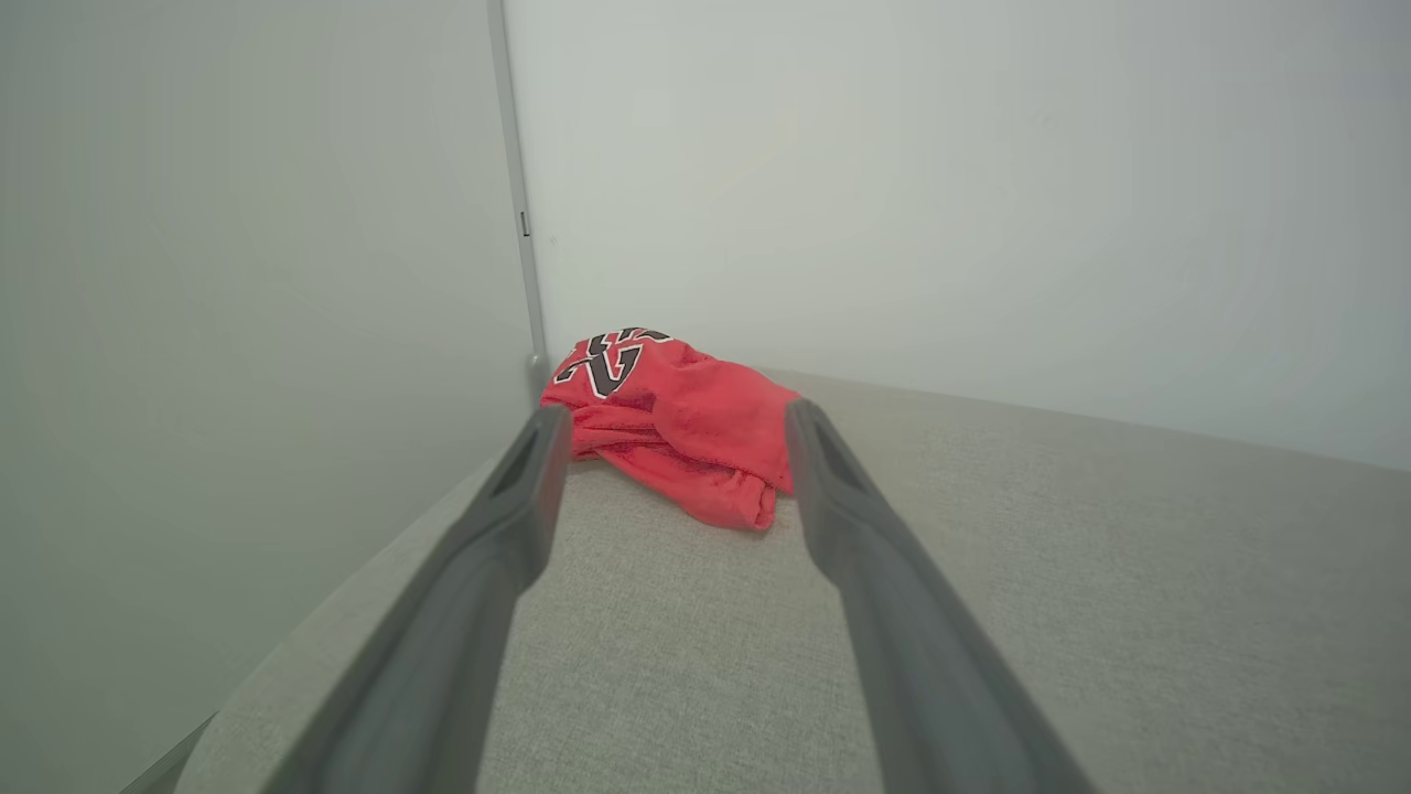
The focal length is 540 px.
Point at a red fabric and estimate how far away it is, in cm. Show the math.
Pixel: (678, 411)
Endpoints: (646, 484), (709, 356)
Size in pixels = sqrt((709 - 646)**2 + (484 - 356)**2) = 143 px
True size ~ 10.4 cm
Distance from the camera = focal length * true size / size in pixels = 540 * 10.4 / 143 = 39.3 cm
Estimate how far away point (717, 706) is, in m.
0.238
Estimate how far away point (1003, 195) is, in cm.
60.1
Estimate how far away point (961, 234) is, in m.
0.630
